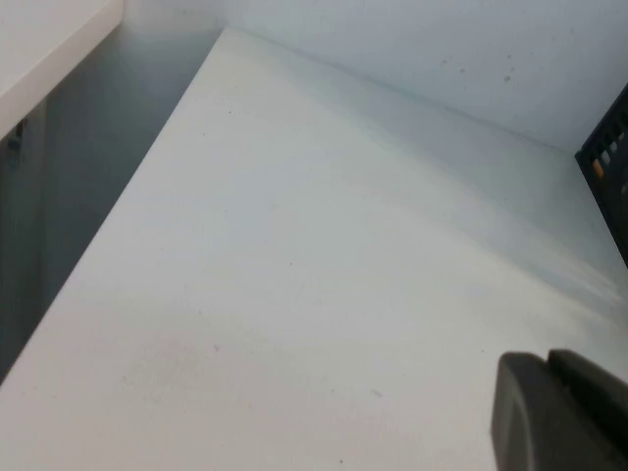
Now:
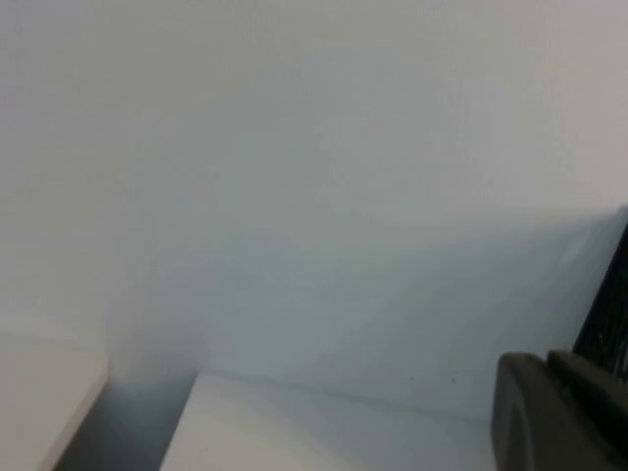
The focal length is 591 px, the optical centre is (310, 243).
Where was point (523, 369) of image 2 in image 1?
on the gripper
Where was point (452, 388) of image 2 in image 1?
[502, 80]
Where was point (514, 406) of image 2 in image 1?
on the gripper
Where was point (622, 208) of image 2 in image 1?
out of view
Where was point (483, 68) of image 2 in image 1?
out of view
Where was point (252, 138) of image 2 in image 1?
out of view
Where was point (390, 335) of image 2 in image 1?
out of view
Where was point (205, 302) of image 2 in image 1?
out of view
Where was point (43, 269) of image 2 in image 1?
out of view
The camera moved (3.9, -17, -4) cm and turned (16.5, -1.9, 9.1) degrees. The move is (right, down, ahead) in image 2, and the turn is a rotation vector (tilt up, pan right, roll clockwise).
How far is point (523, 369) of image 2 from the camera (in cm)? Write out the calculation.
In image 1: it moves with the camera, so can't triangulate
Estimated depth ≈ 10.2 cm
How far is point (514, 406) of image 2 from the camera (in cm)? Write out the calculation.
In image 1: it moves with the camera, so can't triangulate
Estimated depth ≈ 9.9 cm
